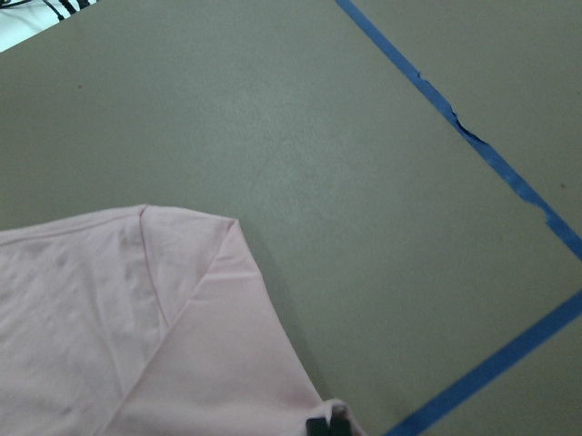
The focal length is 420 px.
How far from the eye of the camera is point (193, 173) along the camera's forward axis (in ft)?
0.947

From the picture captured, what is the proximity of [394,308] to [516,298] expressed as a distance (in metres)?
0.068

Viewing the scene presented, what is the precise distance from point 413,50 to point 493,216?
0.140 m

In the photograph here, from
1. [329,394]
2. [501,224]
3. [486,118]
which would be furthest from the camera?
[486,118]

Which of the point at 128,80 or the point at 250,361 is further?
the point at 128,80

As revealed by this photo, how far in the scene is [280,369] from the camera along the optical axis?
0.752 feet

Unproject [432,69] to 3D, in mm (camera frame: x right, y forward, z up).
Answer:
(102, 305, 107)

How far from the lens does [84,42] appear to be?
34.8 centimetres

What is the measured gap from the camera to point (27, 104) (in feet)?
1.073

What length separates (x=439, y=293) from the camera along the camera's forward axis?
24.2cm

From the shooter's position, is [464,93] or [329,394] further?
[464,93]

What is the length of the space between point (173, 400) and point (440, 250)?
0.175 m

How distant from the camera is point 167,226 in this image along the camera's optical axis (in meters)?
0.272

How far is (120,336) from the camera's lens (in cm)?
24.8

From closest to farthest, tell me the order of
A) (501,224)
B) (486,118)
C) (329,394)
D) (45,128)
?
(329,394) < (501,224) < (486,118) < (45,128)

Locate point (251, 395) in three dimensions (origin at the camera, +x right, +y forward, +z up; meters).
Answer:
(-0.022, 0.225, -0.096)

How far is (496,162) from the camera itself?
0.271 meters

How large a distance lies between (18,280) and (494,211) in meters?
0.303

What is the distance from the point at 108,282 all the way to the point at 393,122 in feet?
0.705

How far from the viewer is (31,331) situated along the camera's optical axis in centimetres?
25.5

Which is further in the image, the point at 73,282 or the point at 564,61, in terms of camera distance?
the point at 564,61

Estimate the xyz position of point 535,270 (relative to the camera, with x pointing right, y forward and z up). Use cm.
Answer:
(14.0, 24.2, -3.1)

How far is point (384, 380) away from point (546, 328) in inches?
3.68
